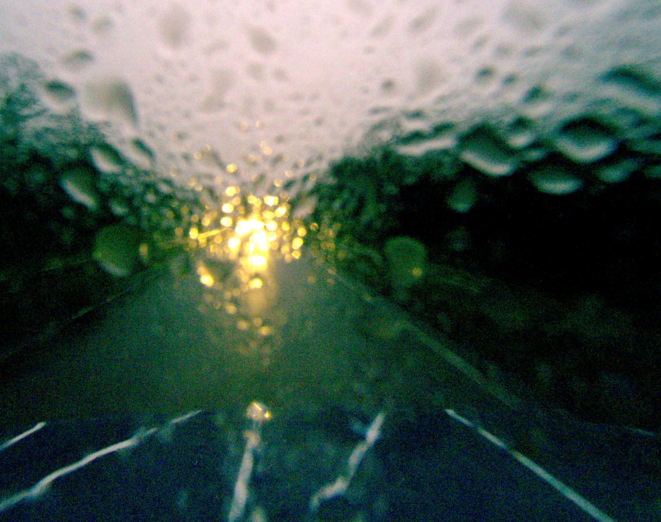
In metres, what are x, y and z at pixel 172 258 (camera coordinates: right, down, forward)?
(-6.70, -0.07, 14.66)

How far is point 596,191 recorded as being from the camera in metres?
10.3

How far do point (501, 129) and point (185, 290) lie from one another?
1304 centimetres

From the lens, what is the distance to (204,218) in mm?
73698

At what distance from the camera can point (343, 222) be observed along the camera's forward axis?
133 ft

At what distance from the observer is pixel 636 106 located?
10741 mm

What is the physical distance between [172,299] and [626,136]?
11.5m

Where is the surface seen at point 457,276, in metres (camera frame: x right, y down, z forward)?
(3.34, 0.37, 11.08)

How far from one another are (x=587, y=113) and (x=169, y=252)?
15984mm

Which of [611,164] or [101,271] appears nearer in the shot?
[101,271]

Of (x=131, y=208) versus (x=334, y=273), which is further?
(x=131, y=208)

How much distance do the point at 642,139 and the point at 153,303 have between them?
1283 cm

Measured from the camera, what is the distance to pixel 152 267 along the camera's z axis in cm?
1179

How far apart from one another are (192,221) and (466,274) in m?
60.5

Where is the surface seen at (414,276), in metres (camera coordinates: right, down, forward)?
(2.21, 0.38, 10.96)

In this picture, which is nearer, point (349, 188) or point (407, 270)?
point (407, 270)

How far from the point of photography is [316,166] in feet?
214

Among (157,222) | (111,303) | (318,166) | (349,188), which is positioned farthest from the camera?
(318,166)

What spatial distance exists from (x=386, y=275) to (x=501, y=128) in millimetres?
7930

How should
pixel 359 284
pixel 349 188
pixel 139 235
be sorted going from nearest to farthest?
pixel 359 284 < pixel 349 188 < pixel 139 235

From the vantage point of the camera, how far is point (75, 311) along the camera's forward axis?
20.8 feet

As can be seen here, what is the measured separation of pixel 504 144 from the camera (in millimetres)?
14782

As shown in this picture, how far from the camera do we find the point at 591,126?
1103 centimetres
